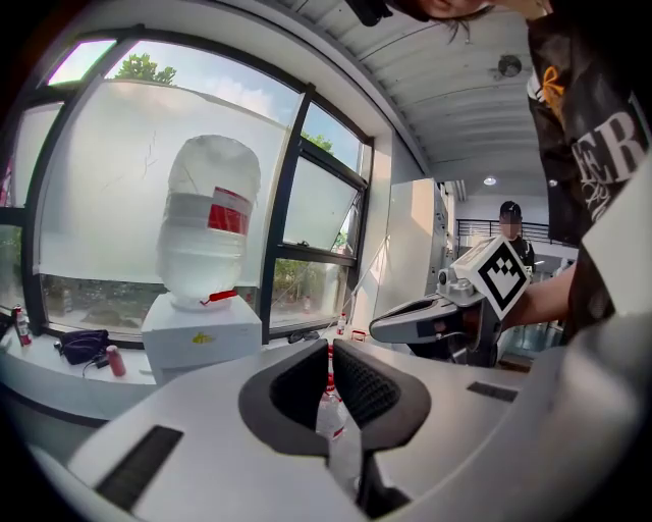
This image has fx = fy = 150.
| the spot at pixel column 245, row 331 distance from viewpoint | 36.1 cm |
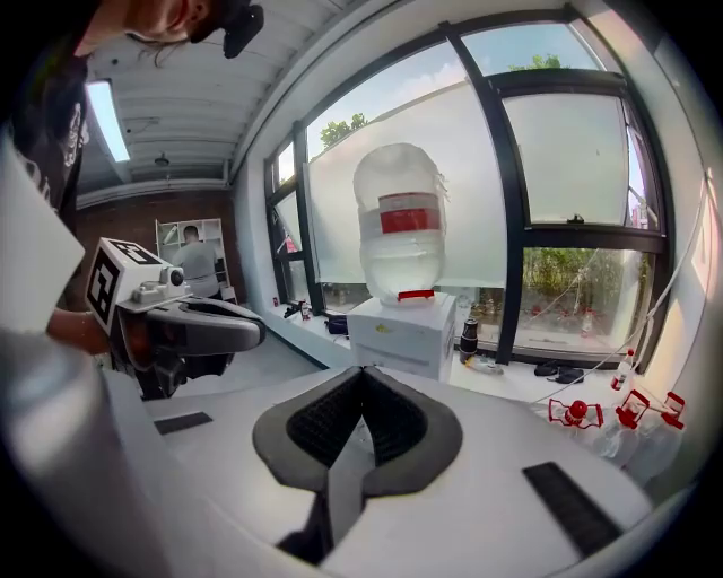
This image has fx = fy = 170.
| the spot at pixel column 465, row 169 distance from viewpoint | 73.7 cm |
